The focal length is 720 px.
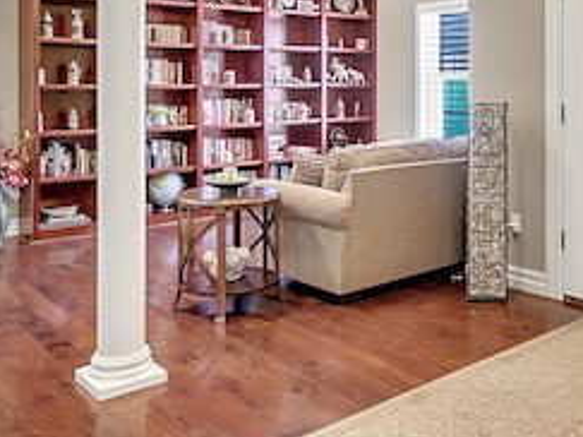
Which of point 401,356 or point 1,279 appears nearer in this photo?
point 401,356

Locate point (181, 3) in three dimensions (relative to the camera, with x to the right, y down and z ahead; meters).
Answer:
(-1.06, -2.11, 6.99)

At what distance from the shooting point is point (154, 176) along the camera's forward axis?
717cm

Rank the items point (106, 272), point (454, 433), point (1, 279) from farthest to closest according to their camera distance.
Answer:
point (1, 279) → point (106, 272) → point (454, 433)

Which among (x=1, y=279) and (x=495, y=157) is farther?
(x=1, y=279)

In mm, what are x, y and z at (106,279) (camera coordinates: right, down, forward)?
(-770, 238, 3299)

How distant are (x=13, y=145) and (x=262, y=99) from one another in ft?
8.21

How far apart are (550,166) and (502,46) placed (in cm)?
83

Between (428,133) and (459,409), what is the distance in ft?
16.8

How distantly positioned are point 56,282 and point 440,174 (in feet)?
8.64

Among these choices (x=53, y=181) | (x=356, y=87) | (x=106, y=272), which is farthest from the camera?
(x=356, y=87)

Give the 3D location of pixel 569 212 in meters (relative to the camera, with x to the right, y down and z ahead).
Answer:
(1.65, -0.04, 4.14)

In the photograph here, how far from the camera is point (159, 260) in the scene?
559cm

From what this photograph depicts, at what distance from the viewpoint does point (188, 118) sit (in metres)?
7.36

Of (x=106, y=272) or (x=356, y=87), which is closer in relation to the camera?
(x=106, y=272)

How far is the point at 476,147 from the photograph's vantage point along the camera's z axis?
4.37m

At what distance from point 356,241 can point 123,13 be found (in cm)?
193

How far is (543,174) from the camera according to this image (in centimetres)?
426

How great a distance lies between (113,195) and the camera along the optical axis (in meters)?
3.25

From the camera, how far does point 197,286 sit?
4493 millimetres

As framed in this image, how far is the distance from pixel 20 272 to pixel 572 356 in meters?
3.75

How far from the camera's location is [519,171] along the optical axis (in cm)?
441

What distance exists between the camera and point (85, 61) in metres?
6.74
